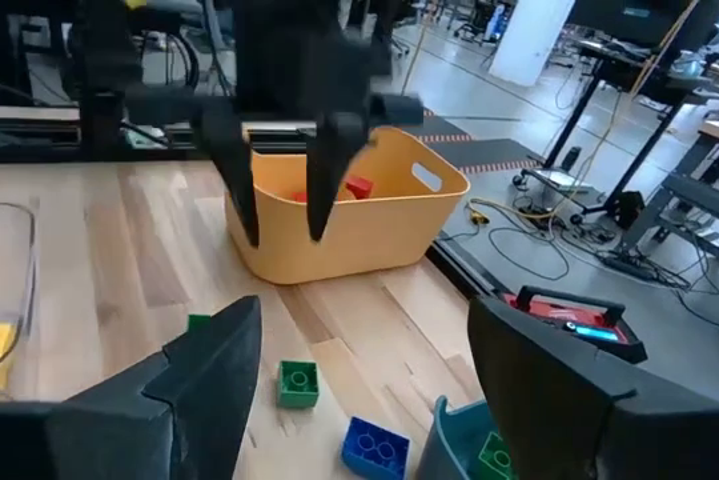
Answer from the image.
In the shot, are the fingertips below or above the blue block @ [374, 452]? above
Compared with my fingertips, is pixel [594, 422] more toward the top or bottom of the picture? bottom
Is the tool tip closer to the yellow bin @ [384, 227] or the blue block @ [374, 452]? blue block
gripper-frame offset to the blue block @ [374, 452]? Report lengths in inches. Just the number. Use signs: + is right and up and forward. (1.1, -7.9, 5.8)
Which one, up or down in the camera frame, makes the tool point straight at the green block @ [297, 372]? down
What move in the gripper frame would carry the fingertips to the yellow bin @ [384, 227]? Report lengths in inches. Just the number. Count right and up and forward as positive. (2.1, -3.5, 13.2)
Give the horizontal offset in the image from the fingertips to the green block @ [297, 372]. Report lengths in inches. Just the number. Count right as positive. -1.2
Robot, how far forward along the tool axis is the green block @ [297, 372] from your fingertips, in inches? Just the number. 7.8
